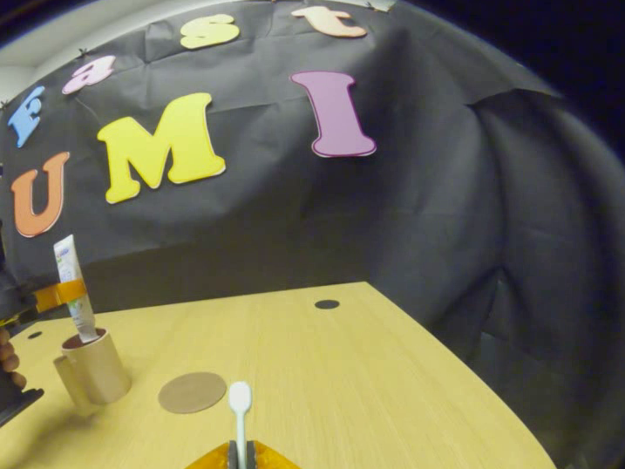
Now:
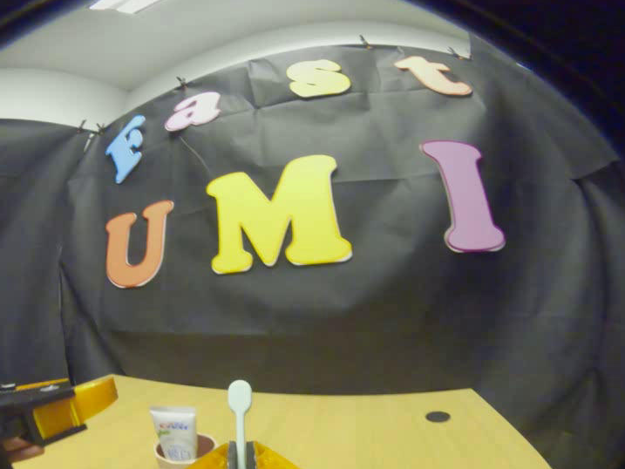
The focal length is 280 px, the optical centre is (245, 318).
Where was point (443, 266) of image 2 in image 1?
[312, 169]
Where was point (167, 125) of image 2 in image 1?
[64, 89]
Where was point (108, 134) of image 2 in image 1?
[10, 108]
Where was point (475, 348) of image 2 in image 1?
[357, 241]
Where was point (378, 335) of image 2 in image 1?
[258, 235]
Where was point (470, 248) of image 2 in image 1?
[337, 153]
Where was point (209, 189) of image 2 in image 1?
[99, 135]
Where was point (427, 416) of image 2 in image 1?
[316, 304]
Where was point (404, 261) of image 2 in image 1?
[273, 169]
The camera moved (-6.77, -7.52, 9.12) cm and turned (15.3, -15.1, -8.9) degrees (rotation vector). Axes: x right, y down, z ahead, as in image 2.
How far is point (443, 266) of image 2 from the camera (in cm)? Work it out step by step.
In image 1: (312, 169)
Lens distortion: too large to triangulate
Depth by eye ≈ 48.2 cm
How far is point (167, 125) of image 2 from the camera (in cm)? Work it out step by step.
In image 1: (64, 89)
Lens distortion: too large to triangulate
Depth by eye ≈ 84.8 cm
